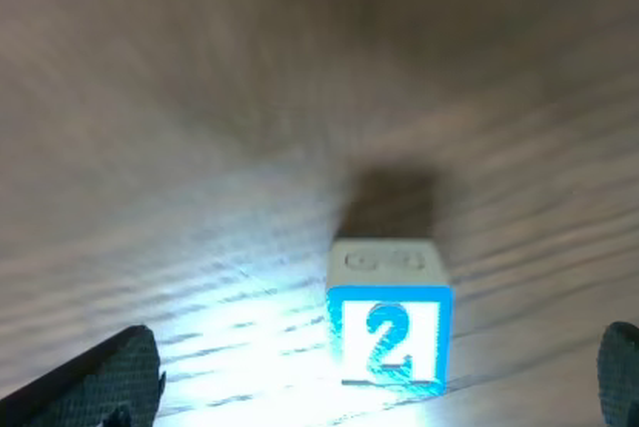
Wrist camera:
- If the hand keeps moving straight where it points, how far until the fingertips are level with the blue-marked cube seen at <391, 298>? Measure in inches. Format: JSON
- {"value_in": 0.8}
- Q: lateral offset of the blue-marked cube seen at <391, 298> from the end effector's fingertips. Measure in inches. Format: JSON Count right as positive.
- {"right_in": 0.2}
